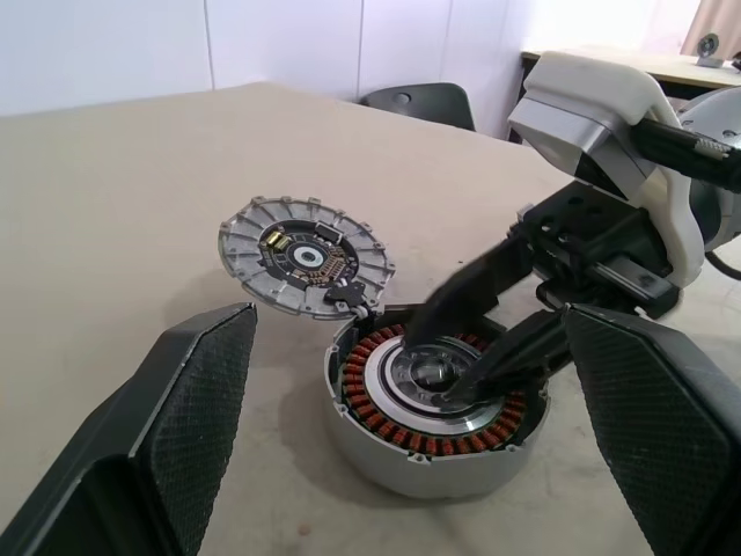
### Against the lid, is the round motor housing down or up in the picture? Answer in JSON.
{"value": "down"}

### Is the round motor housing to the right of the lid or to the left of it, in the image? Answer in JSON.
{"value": "right"}

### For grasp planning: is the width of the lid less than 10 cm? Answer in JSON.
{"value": true}

